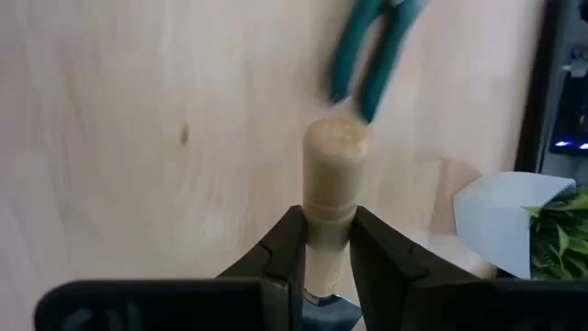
Find the depth of the shears seen at (390, 52). In centimeters, please. Leave out the unit.
19.9

Find the depth of the point at (512, 94). In centimeters, please. Leave out the unit.
31.5

Find the depth of the point at (87, 127). In centimeters, please. Leave out the unit.
14.1

Find the depth of the point at (56, 182). In centimeters, please. Leave out the unit.
14.0

Find the depth of the point at (365, 59). In centimeters, please. Leave out the unit.
20.3

